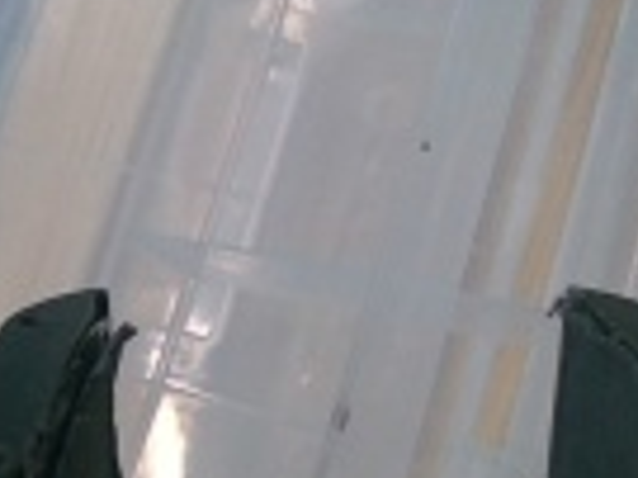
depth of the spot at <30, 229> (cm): 40.3
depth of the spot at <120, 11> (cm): 42.0
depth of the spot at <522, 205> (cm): 32.4
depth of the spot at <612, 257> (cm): 30.8
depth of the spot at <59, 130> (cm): 41.4
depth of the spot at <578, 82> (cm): 33.1
